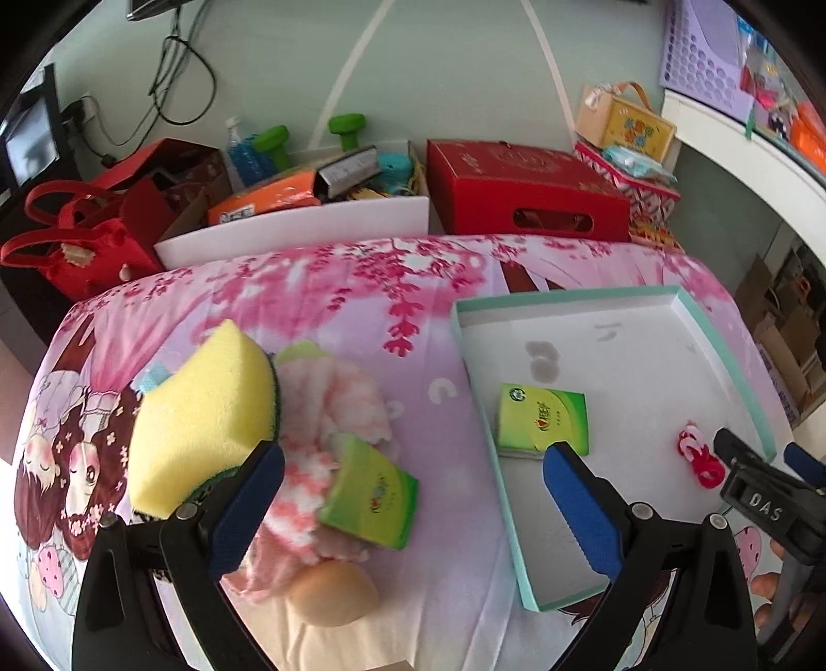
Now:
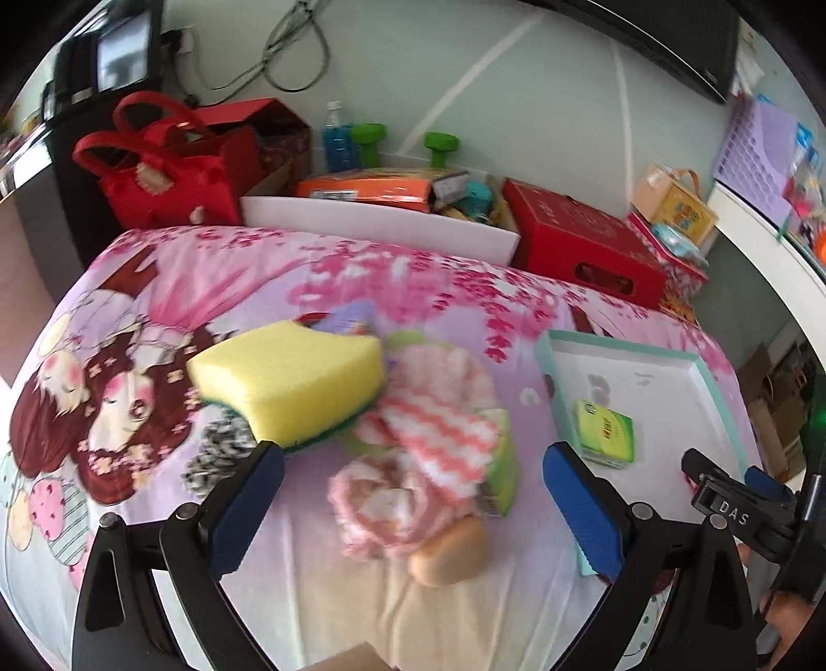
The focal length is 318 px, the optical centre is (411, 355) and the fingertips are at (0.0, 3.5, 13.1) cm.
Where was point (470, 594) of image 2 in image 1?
[373, 632]
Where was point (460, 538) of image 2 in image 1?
[321, 583]
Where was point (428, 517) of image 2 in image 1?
[267, 567]
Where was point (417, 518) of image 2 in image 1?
[256, 568]
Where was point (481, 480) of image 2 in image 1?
[315, 527]
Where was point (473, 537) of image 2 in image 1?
[341, 579]
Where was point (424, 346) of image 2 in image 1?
[297, 362]
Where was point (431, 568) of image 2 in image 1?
[302, 612]
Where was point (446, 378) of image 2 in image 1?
[307, 398]
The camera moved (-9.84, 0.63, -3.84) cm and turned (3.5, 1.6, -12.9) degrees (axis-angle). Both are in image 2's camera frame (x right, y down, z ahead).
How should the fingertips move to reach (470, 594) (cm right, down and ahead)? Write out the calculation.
In image 1: (373, 632)
Lens distortion: too large to triangulate
Depth ~ 15.7 cm
Right of the camera ~ 3.7 cm
Down from the camera ~ 15.2 cm
Offset = (right, down, depth) - fingertips = (3.7, 15.2, 15.7) - (0.0, 3.5, 13.1) = (3.7, 11.7, 2.6) cm
Between the fingers? no
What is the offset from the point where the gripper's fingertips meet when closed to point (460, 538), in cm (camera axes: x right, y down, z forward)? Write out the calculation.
In image 1: (321, 583)
Lens distortion: too large to triangulate
Depth ~ 14.8 cm
Right of the camera ~ 2.6 cm
Down from the camera ~ 9.8 cm
Offset = (right, down, depth) - fingertips = (2.6, 9.8, 14.8) - (0.0, 3.5, 13.1) = (2.6, 6.3, 1.7) cm
Between the fingers? no
